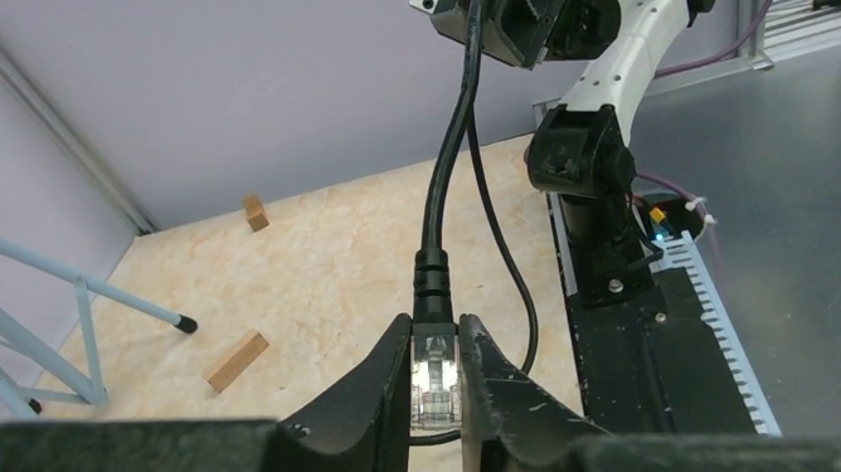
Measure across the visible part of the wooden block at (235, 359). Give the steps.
True span ≈ 7.5 cm
Edge pixels: (210, 385), (261, 335)
Span in the image = √((261 − 210)² + (385 − 335)²) = 71 px
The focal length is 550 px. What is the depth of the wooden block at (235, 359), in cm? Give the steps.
Depth = focal length × true span ÷ span in the image = 550 × 7.5 ÷ 71 = 58.1 cm
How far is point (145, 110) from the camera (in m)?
0.847
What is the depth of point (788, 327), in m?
0.436
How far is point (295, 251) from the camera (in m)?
0.754
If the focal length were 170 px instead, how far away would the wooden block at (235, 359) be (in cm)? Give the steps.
Depth = focal length × true span ÷ span in the image = 170 × 7.5 ÷ 71 = 18.0 cm
